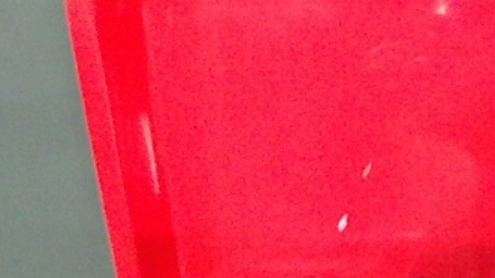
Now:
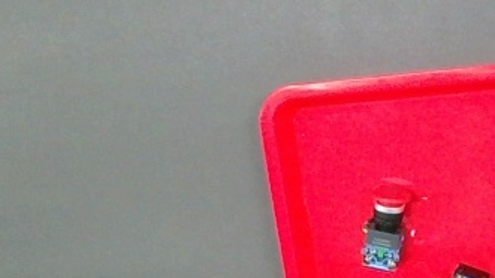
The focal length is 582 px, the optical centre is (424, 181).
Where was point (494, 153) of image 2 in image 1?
[493, 97]
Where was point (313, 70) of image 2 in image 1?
out of view
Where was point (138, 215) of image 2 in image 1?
out of view
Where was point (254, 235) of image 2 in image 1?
[68, 202]
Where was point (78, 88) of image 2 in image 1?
out of view
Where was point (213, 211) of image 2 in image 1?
out of view
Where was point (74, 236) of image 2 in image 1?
out of view
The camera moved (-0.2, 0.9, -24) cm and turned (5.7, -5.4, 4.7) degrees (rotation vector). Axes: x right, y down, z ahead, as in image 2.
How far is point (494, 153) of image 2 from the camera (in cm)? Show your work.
Match in image 1: (493, 97)
Lens distortion: small
With the camera's turn undone = (493, 97) rotated by (-5.7, 5.4, -4.7) degrees = (544, 147)
Shift in x = 544 - 494 = 50 px
Pixels from centre = 544 - 424 = 120 px
Depth = (focal length * move right - pixels from centre * move ahead) / shift = (582 * (-0.2) - 120 * (-24)) / 50 = (-116.4 - (-2880)) / 50 = 2763.6 / 50 = 55.3 cm
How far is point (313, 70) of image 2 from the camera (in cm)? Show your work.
Match in image 1: out of view, so can't triangulate
Depth by eye ~ 55.2 cm
